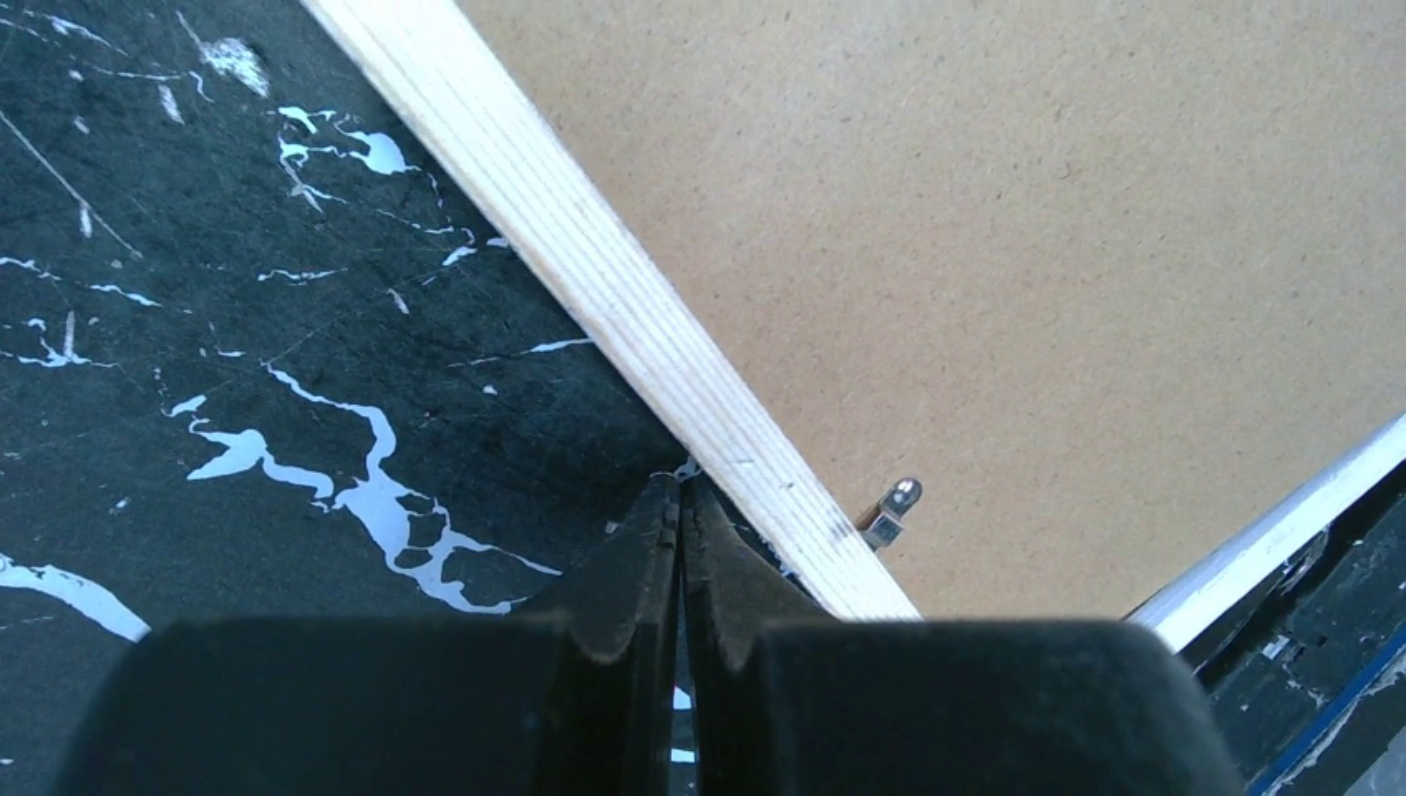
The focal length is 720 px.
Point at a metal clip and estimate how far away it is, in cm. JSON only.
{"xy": [881, 526], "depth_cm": 15.8}
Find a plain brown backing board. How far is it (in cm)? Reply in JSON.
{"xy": [1017, 224], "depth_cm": 14.4}
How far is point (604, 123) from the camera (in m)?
0.116
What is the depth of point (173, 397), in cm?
11.6
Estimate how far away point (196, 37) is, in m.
0.101
